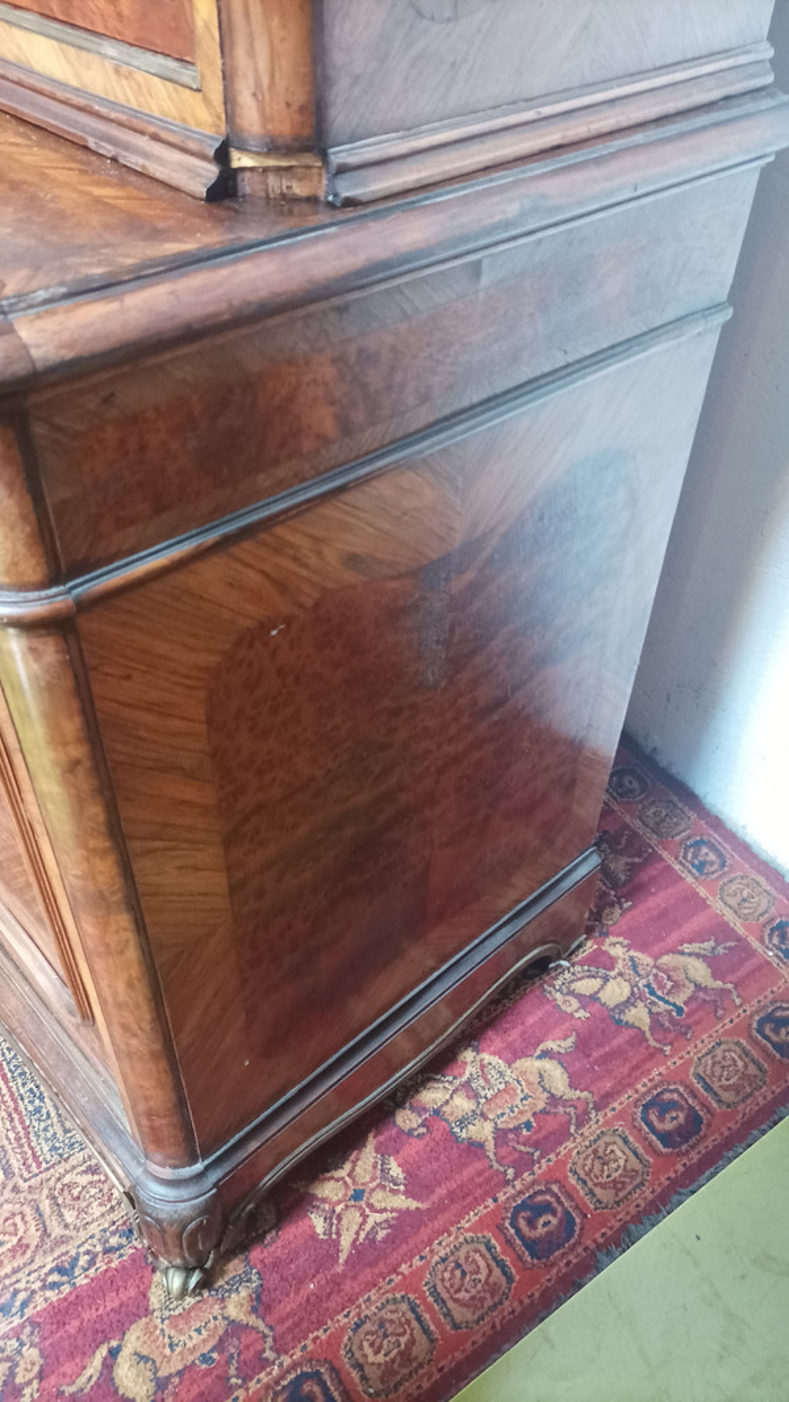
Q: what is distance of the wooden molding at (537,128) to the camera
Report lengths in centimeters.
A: ~107.8 centimetres
